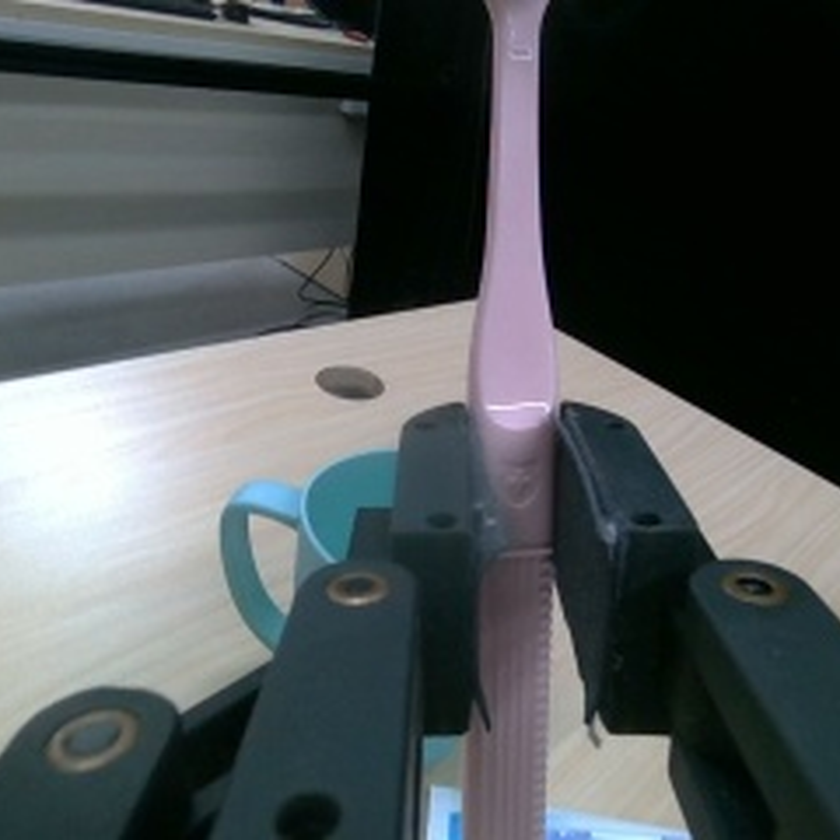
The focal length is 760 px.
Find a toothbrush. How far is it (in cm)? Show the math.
Location: (519, 670)
Edge pixels: (473, 419), (553, 420)
Span in the image = sqrt((553 - 473)^2 + (420 - 419)^2) = 80 px
Real span: about 1.0 cm
Distance from the camera = focal length * real span / span in the image = 760 * 1.0 / 80 = 9.5 cm
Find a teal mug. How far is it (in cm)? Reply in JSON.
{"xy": [320, 505], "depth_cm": 27.4}
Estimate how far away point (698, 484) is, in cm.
52.2
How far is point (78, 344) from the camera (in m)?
1.692
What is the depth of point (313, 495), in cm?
26.7
